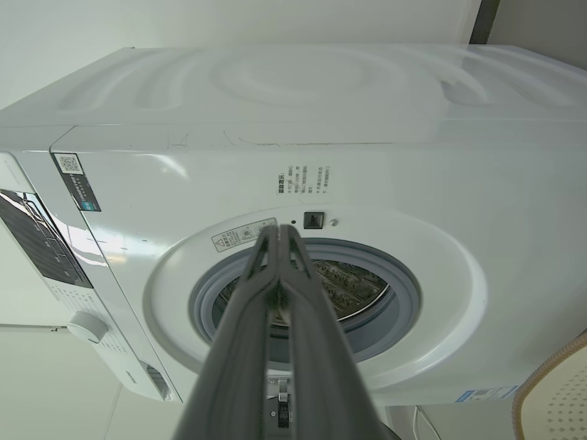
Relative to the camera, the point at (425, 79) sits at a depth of 0.44 metres.
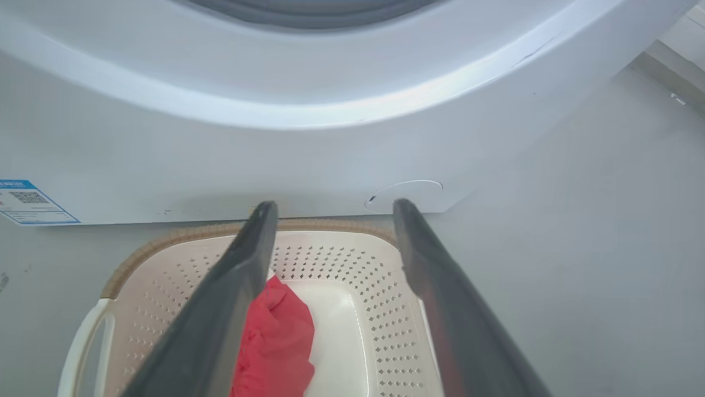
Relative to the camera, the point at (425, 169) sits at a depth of 0.37 metres.
